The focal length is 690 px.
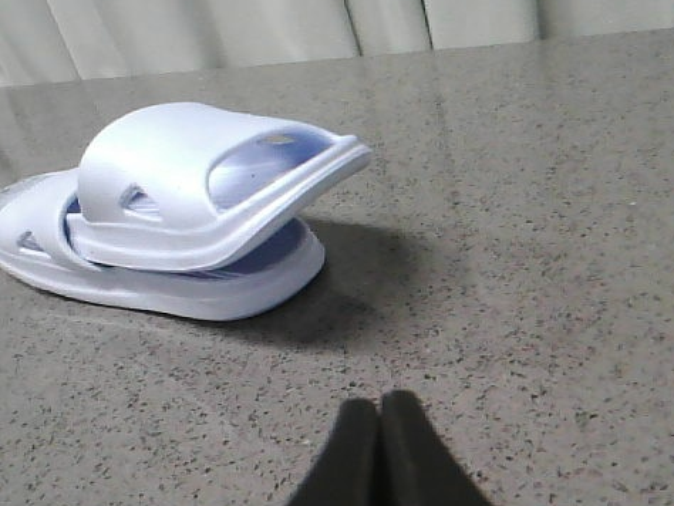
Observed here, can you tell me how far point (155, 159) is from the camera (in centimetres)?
30.8

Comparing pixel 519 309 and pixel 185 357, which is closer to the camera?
pixel 519 309

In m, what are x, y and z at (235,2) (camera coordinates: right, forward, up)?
(-0.100, 0.700, 0.247)

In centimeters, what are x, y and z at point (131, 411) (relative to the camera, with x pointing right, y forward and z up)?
(-9.2, 32.0, -7.1)

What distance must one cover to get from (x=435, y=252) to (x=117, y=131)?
16.4cm

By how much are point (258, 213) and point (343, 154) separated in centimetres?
4.8

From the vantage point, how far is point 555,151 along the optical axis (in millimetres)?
415

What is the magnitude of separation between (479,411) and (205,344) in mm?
147

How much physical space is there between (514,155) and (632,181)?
79 mm

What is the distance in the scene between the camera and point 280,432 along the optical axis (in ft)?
0.926

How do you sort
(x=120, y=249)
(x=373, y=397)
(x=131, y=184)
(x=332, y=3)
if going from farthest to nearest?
1. (x=332, y=3)
2. (x=120, y=249)
3. (x=131, y=184)
4. (x=373, y=397)

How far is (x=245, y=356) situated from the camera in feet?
1.083

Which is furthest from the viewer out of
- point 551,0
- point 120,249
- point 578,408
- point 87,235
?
point 551,0

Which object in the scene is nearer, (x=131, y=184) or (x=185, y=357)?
(x=131, y=184)

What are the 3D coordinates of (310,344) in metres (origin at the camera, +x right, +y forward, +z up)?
(-0.012, 0.324, -0.043)

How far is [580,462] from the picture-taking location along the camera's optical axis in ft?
0.761

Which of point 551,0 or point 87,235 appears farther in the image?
point 551,0

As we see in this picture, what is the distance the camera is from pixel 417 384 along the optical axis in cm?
28.4

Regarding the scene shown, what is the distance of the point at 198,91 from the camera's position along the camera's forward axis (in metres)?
0.703

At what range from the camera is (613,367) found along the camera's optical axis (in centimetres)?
26.3

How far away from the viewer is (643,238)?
0.323 meters

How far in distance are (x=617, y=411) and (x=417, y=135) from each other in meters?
0.281

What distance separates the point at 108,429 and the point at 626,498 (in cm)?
21.5
